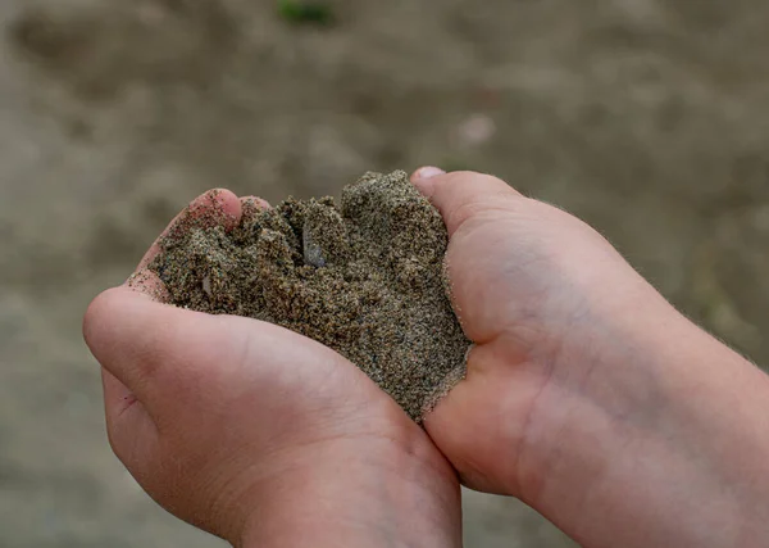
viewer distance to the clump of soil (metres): 0.26
